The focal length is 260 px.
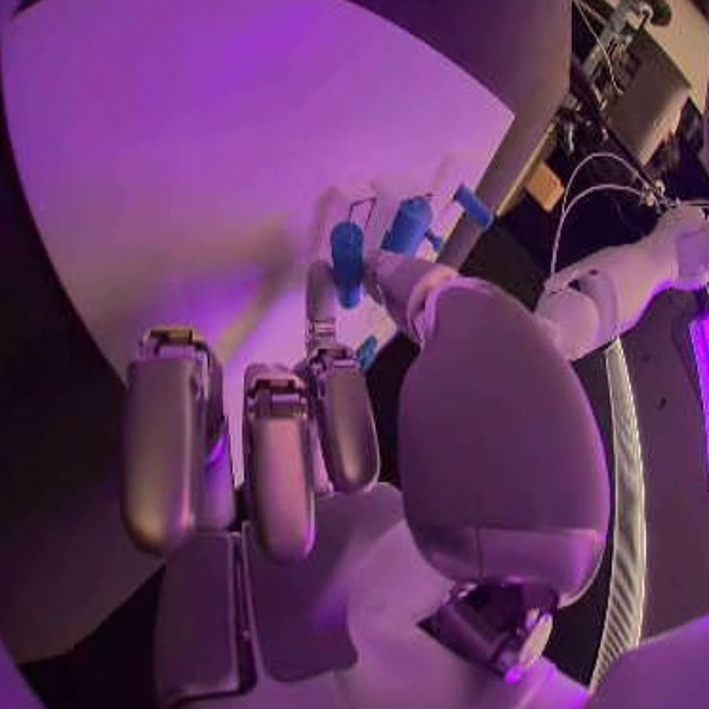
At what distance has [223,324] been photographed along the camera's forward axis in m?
0.11

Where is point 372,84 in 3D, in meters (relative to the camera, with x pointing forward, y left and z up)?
(0.082, -0.006, 0.088)

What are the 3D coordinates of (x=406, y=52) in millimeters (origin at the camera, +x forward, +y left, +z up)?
(79, -21, 104)

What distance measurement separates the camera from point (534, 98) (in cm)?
22.8

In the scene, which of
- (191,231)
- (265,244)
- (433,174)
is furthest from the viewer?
(433,174)

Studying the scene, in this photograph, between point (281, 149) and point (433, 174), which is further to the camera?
point (433, 174)

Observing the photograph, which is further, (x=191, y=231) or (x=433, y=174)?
(x=433, y=174)

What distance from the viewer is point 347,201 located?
108mm

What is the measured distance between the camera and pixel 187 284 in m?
0.08

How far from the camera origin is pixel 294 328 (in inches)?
6.72

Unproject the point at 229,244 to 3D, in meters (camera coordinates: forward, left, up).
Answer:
(0.089, 0.048, 0.033)

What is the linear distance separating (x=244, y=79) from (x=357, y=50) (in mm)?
43

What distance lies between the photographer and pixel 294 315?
16.0 cm

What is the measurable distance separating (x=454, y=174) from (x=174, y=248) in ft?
0.73

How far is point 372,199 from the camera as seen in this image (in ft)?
0.38

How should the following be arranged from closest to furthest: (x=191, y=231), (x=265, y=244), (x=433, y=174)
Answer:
1. (x=191, y=231)
2. (x=265, y=244)
3. (x=433, y=174)

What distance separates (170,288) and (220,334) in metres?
0.04

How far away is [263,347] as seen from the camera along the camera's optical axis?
0.16 meters

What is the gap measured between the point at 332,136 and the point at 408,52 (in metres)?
0.05

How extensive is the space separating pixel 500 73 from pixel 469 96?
50 millimetres

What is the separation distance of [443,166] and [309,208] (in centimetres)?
13.0

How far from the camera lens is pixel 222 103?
2.06 inches
